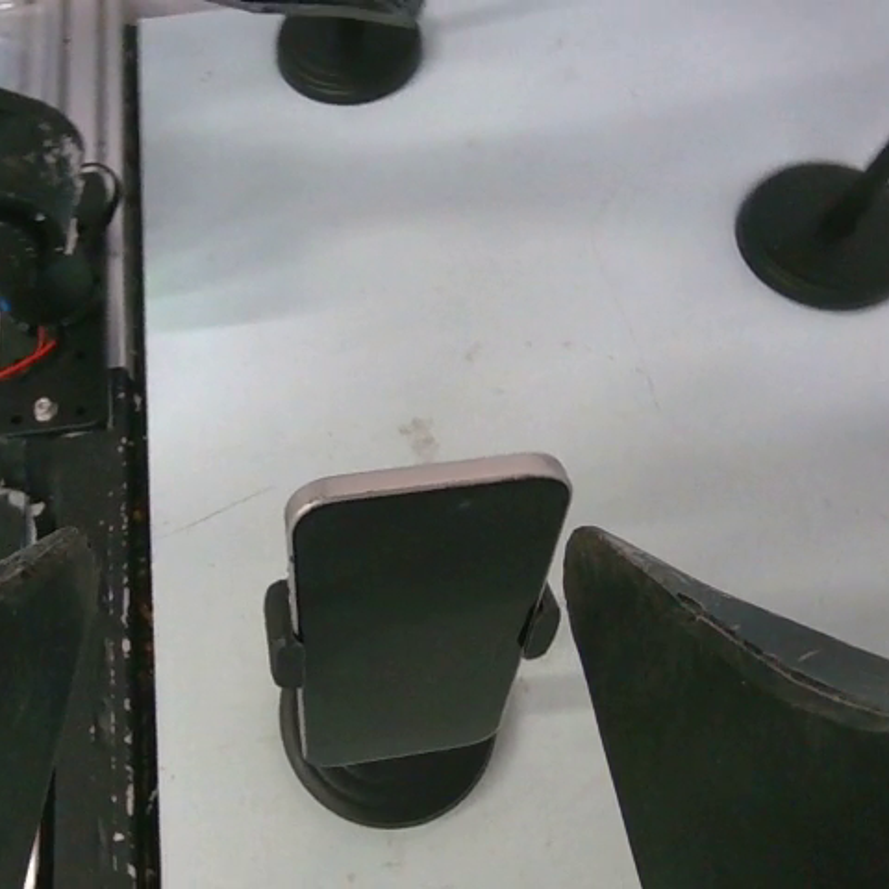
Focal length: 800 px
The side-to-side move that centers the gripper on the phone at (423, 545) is 25 mm to the right.
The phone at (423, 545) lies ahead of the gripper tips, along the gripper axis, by 28 mm.
